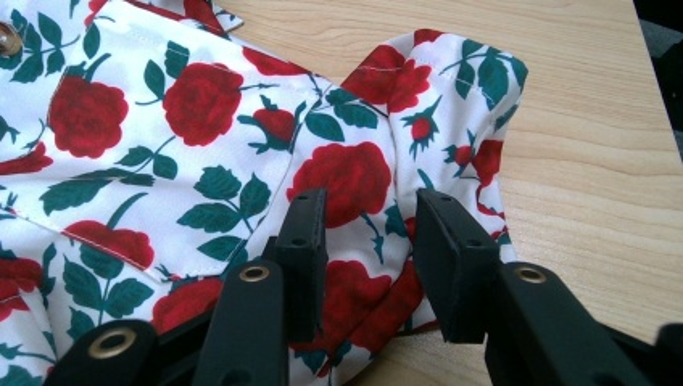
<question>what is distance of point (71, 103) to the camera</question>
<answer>Its depth is about 14.0 centimeters.</answer>
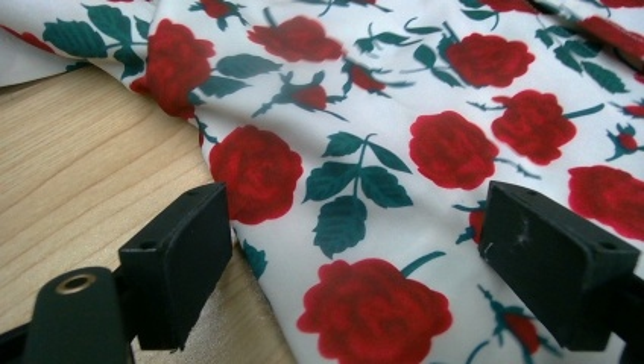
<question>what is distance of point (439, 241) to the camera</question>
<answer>Its depth is about 9.3 centimeters.</answer>
